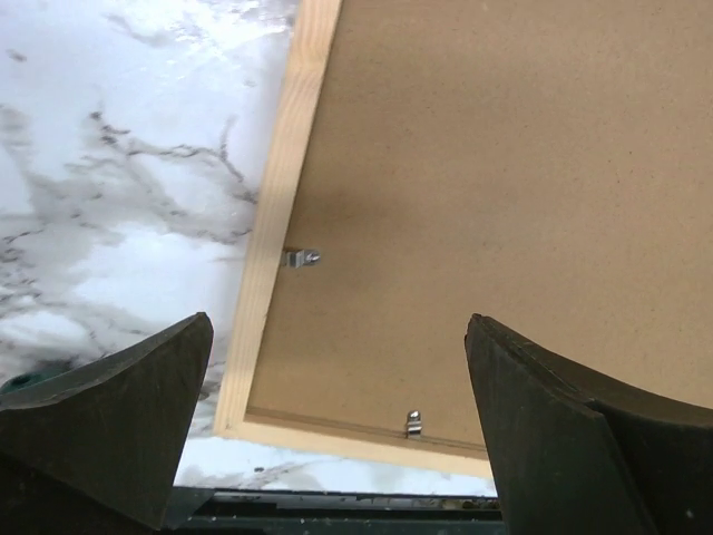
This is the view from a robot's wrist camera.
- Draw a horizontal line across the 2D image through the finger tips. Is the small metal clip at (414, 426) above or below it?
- Below.
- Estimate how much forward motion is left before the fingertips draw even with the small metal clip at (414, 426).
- 1.7 cm.
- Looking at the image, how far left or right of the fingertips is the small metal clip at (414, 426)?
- Right by 4.0 cm.
